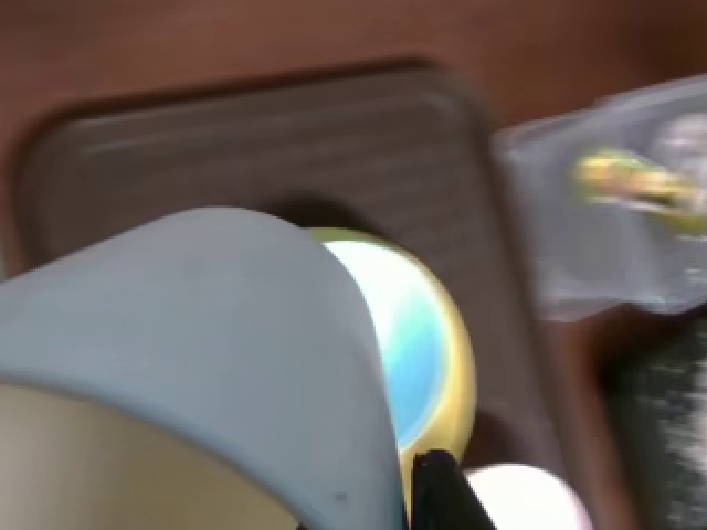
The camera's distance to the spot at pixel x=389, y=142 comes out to 0.46 m.
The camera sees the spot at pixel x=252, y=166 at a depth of 0.42 m.
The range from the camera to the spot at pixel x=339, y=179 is 0.44 m.
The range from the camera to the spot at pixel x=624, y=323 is 0.54 m.
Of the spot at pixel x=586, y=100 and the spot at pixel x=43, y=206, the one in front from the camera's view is the spot at pixel x=43, y=206.
